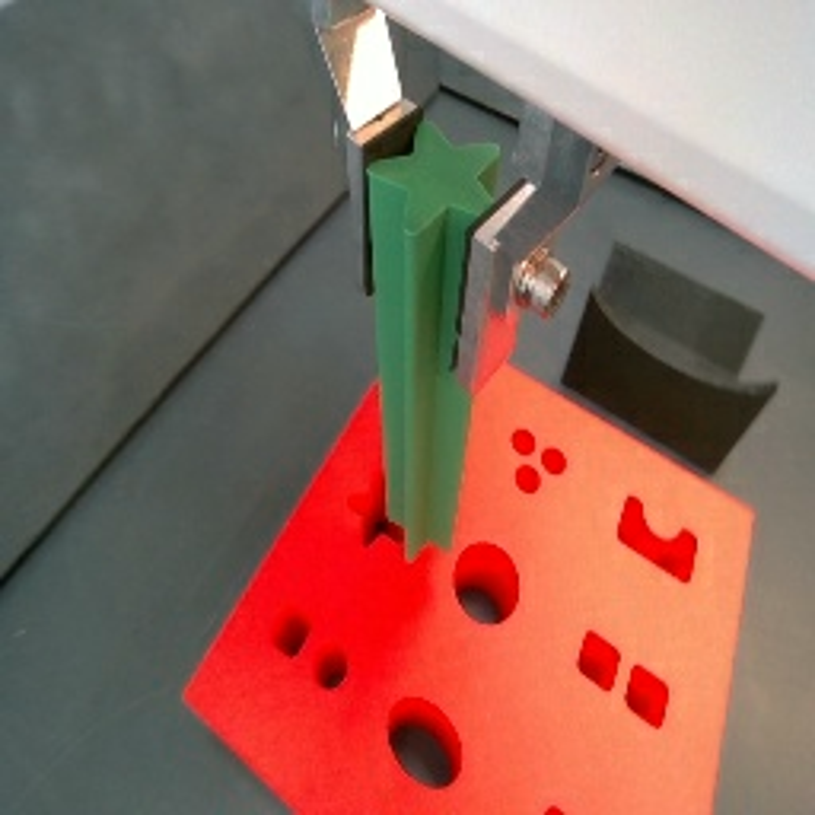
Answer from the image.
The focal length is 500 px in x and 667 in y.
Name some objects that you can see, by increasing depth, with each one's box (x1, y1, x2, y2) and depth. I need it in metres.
red board with holes: [185, 369, 751, 815]; 0.252 m
black curved block: [563, 245, 777, 471]; 0.400 m

